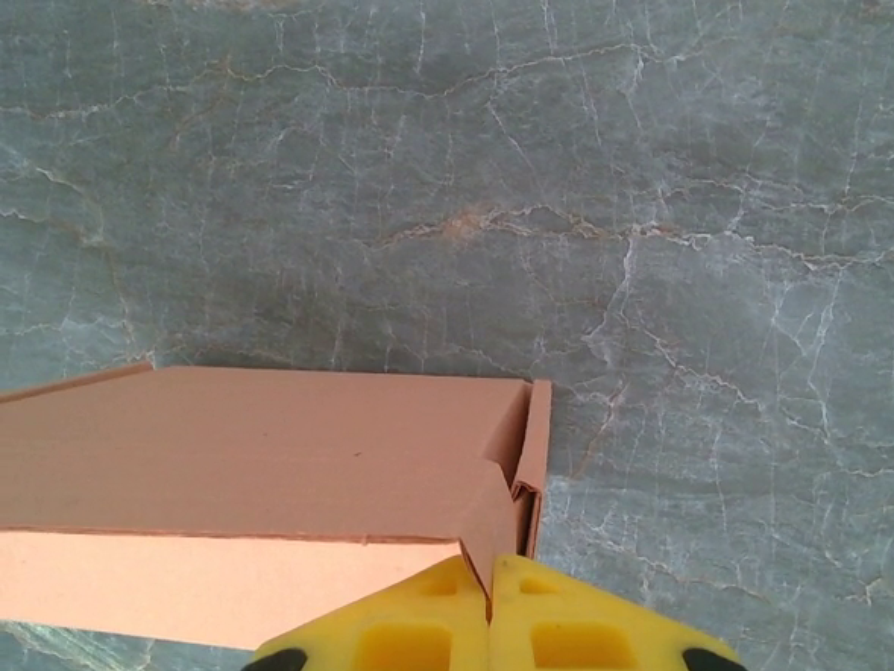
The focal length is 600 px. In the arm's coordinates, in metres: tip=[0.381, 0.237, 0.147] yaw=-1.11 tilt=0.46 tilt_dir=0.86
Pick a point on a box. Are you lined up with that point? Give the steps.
Box: pixel (187, 553)
Spot straight below the gripper: (533, 495)
Offset right in the picture ≈ -0.059 m
Offset up in the picture ≈ -0.002 m
Picture right, in the arm's axes = (cos(yaw), sin(yaw)) = (cos(-1.11), sin(-1.11)) = (0.445, -0.896)
Picture up, in the arm's axes = (-sin(yaw), cos(yaw)) = (0.896, 0.445)
Move = offset right × picture right + offset up × picture up = -0.059 × (0.445, -0.896) + (-0.002) × (0.896, 0.445) = (-0.028, 0.052) m
Goal = tip + move = (0.381, 0.237) + (-0.028, 0.052) = (0.353, 0.289) m
Length of the move = √((-0.028)² + 0.052²) = 0.059 m
Lined up (within 0.02 m)? 0.059 ≥ 0.02, so no
